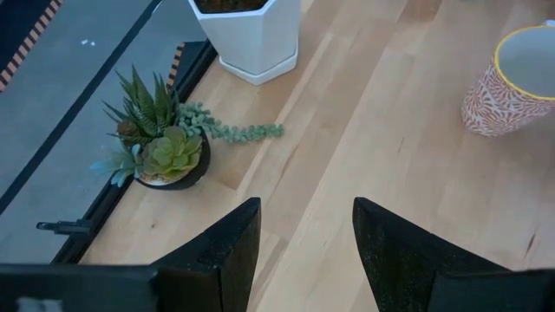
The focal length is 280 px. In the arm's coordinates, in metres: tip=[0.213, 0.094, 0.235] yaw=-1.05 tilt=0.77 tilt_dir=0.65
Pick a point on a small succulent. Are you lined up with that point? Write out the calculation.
Small succulent: pixel (160, 143)
Spot straight below the gripper: (314, 256)
Error right in the picture ≈ -0.161 m
Error up in the picture ≈ 0.115 m
Picture right, in the arm's axes = (cos(yaw), sin(yaw)) = (cos(-1.05), sin(-1.05)) = (0.498, -0.867)
Picture up, in the arm's axes = (-sin(yaw), cos(yaw)) = (0.867, 0.498)
Move = error right * picture right + error up * picture up = -0.161 * (0.498, -0.867) + 0.115 * (0.867, 0.498) = (0.020, 0.197) m
Target = tip + move = (0.213, 0.094) + (0.020, 0.197) = (0.233, 0.291) m
Distance to move = sqrt(0.020^2 + 0.197^2) = 0.198 m
Lined up (within 0.02 m)? 0.198 >= 0.02, so no
